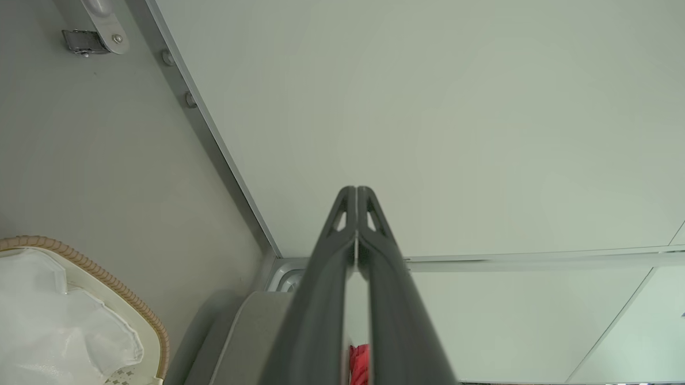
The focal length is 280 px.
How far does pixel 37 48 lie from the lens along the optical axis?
34.0cm

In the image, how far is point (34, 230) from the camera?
350 mm

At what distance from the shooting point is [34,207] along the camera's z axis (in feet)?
1.146

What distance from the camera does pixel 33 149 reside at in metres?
0.343
